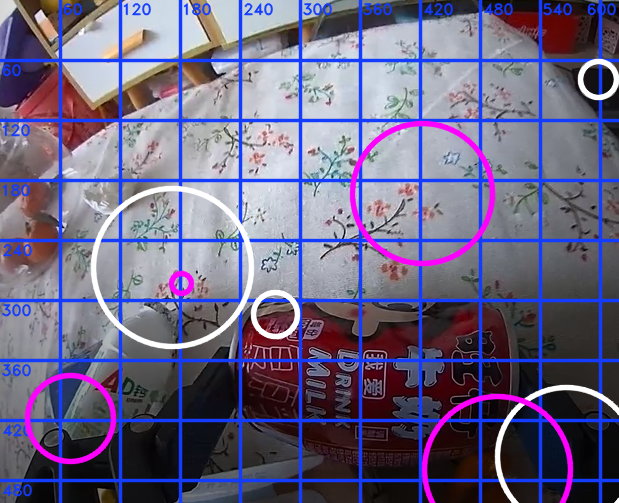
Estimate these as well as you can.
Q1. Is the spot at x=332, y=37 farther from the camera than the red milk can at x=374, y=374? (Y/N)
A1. Y

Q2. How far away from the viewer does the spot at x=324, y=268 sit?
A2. 0.169 meters

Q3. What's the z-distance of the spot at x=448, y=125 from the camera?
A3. 0.187 meters

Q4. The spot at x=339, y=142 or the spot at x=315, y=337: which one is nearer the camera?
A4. the spot at x=315, y=337

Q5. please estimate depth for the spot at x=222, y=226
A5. 0.204 meters

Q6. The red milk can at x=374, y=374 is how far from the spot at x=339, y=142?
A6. 0.153 meters

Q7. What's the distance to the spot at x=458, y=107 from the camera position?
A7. 0.191 meters

